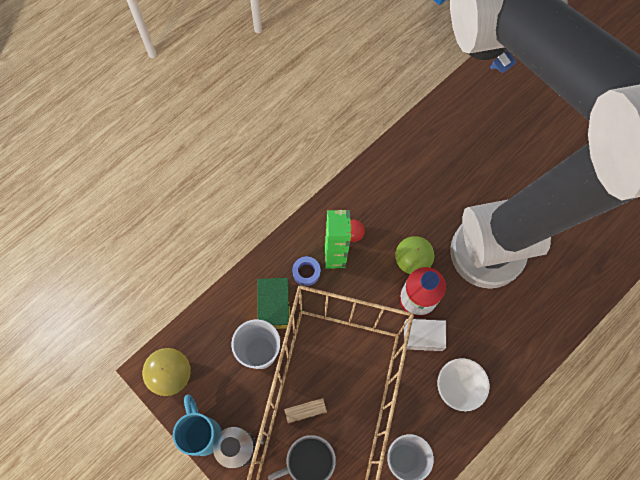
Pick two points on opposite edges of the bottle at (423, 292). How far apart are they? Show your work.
Physical size ≈ 6.5 cm
Opposite edges: (405, 283), (439, 300)
Size in the image = √((439 - 405)² + (300 - 283)²) = 38 px
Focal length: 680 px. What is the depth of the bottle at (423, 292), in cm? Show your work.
Distance from the camera = focal length · physical size / size in the image = 680 · 6.5 / 38 = 116.3 cm
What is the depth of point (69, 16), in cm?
243.3
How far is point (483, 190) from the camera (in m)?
1.361
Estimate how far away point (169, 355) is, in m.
1.183
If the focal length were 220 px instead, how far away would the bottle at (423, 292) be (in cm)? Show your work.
Distance from the camera = focal length · physical size / size in the image = 220 · 6.5 / 38 = 37.6 cm
